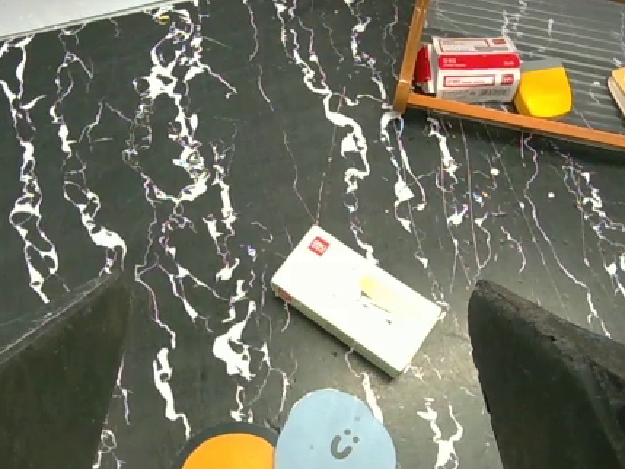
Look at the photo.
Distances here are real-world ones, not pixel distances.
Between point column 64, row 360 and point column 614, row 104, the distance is 0.521 meters.
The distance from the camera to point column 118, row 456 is 0.399 meters.
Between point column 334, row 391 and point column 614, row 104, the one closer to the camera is point column 334, row 391.
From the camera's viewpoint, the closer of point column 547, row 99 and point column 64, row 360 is point column 64, row 360.
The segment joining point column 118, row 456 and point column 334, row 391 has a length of 0.158 meters.
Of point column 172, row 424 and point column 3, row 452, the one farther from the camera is point column 172, row 424.
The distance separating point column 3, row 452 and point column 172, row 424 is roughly 0.337 meters.
